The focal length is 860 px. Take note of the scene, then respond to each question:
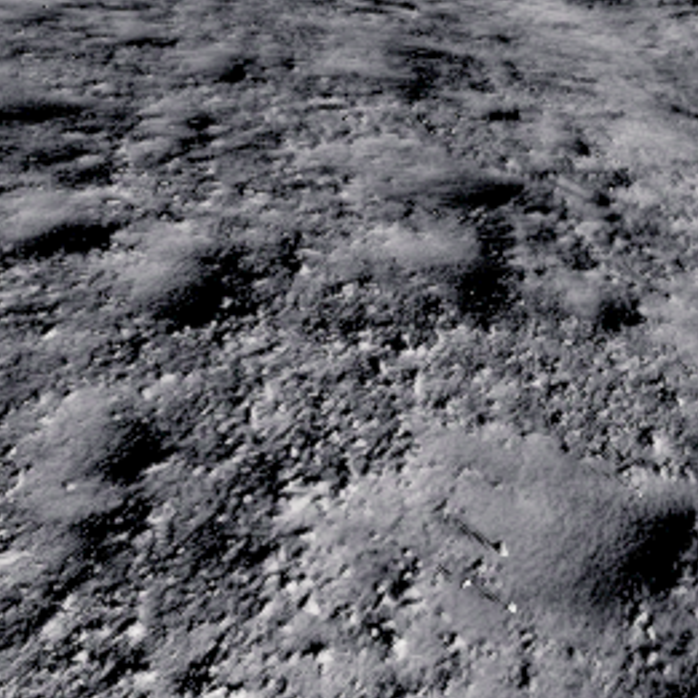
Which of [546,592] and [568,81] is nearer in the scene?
[546,592]

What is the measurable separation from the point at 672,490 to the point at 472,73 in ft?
24.0

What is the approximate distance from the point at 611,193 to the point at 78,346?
5.88 m

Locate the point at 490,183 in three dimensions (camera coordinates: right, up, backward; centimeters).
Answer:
(142, 166, -826)

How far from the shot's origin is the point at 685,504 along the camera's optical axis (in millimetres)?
5233

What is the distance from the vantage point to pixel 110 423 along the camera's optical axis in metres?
4.77

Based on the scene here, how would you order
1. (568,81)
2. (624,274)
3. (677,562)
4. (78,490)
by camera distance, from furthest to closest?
(568,81)
(624,274)
(677,562)
(78,490)

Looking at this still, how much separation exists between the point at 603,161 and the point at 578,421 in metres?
4.96

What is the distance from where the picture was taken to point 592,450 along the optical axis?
543cm

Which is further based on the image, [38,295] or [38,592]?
[38,295]

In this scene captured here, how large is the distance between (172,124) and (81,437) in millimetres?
3862

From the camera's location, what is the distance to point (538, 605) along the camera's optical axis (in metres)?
4.47

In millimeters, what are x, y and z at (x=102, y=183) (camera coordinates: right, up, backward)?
(-1826, 1300, -6633)

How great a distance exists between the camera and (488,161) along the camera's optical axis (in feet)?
28.4

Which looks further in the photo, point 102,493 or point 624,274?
point 624,274

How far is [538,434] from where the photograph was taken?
5431 millimetres

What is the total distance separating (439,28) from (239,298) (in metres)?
8.35

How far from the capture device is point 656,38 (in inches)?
621

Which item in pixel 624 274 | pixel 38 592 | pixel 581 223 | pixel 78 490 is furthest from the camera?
pixel 581 223

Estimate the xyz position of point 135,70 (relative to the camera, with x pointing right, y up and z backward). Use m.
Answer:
(-2.10, 2.80, -8.46)

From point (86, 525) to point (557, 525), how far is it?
2.40 meters

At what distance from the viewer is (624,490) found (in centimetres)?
521

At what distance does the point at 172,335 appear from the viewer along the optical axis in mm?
5421
